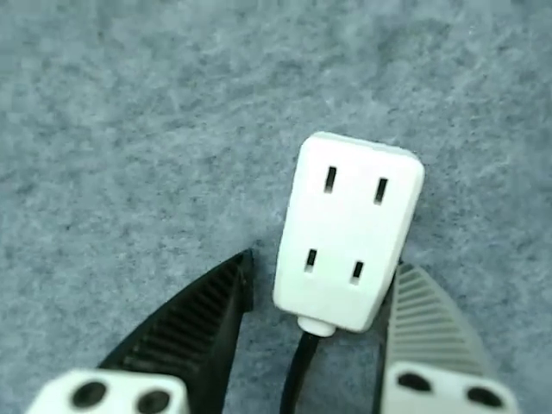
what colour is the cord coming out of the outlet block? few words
Black
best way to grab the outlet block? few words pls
By its sides, don't yank the cord
What is the Euclidean distance between the white rectangular plastic outlet block at <349, 228> and the grey-blue carpet at <129, 129>, in cm? No need to be exact.
7 cm.
what is distance of the white rectangular plastic outlet block at <349, 228> to the camera
[cm] No need to be exact.
10 cm.
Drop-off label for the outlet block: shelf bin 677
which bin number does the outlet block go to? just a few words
Bin 677
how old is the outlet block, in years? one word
Unknown
